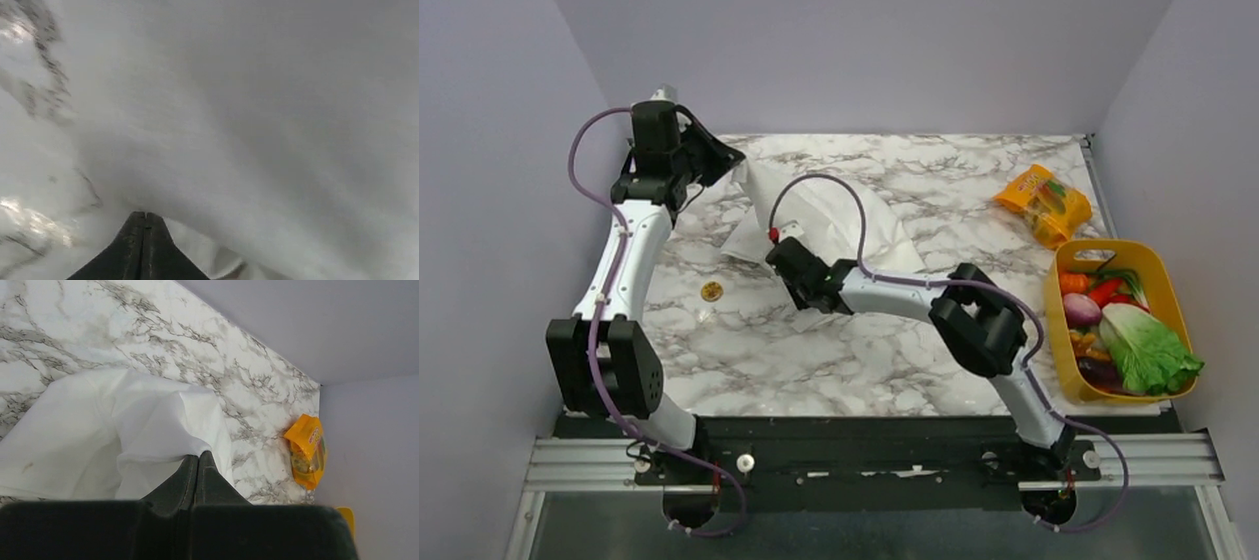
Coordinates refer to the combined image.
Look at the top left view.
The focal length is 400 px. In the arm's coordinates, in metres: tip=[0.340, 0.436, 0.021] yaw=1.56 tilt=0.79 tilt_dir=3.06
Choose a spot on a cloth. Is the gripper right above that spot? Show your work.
Cloth: at (290, 78)
Going straight down, the gripper lands at: (146, 220)
Gap right in the image ≈ 0.056 m
Gap up in the image ≈ 0.054 m
Image right, in the arm's axes = (cos(yaw), sin(yaw)) = (cos(1.56), sin(1.56)) = (0.011, 1.000)
Image up, in the arm's axes = (-sin(yaw), cos(yaw)) = (-1.000, 0.011)
Move = gap right · image right + gap up · image up = 0.056 · (0.011, 1.000) + 0.054 · (-1.000, 0.011) = (-0.053, 0.057) m
Goal = tip + move = (0.340, 0.436) + (-0.053, 0.057) = (0.287, 0.493) m
Length of the move = √((-0.053)² + 0.057²) = 0.078 m
Lined up (within 0.02 m)? 0.078 ≥ 0.02, so no
